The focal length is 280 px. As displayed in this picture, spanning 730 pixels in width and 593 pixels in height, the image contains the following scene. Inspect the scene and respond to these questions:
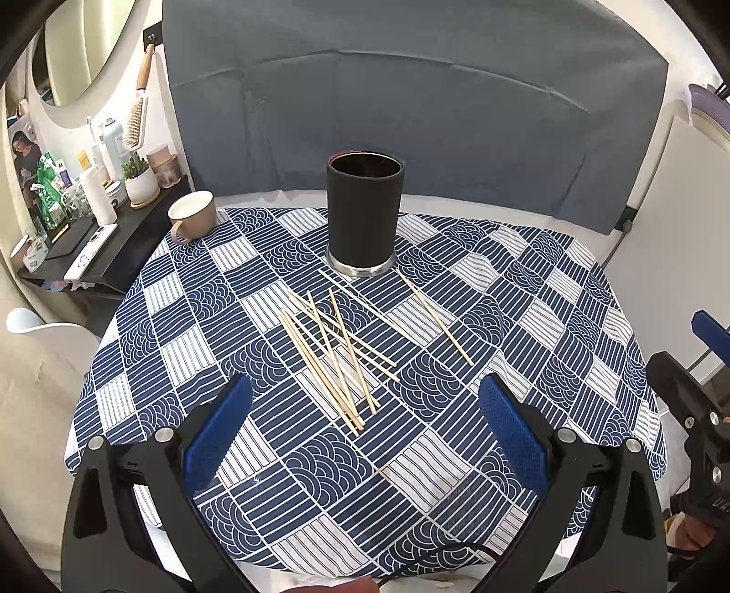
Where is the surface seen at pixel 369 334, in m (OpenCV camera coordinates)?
(0.007, 0.050, 0.367)

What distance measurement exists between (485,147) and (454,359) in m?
0.441

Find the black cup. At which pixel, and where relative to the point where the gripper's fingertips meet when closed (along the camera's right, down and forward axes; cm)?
(365, 214), offset (0.2, -14.2, 22.9)

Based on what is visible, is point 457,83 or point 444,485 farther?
point 457,83

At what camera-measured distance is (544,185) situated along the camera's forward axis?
53.4 centimetres

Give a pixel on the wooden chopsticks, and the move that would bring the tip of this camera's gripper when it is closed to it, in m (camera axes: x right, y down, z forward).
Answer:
(336, 353), offset (-0.035, 0.038, 0.218)

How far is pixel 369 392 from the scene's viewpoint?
12.26 inches

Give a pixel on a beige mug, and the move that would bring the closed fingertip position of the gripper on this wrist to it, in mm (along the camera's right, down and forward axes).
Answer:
(194,214), offset (-312, -185, 305)

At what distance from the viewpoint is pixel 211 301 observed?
1.277 ft

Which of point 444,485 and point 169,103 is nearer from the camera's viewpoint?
point 444,485

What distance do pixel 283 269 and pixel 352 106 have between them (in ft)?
1.105

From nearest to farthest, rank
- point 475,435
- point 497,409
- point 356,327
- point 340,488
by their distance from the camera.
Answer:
1. point 497,409
2. point 340,488
3. point 475,435
4. point 356,327

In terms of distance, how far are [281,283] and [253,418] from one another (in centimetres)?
21.1

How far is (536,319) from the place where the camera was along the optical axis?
395 millimetres

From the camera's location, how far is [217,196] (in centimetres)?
60.2

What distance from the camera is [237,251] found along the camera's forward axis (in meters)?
0.466

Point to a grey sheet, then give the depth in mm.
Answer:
(411, 114), 453 mm

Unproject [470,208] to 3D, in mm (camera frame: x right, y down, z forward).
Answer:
(249, -205, 603)

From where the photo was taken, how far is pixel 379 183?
0.328m

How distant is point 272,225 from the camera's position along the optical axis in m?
0.519

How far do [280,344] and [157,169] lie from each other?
0.524 meters

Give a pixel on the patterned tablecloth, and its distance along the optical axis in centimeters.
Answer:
(479, 283), 43.8 centimeters
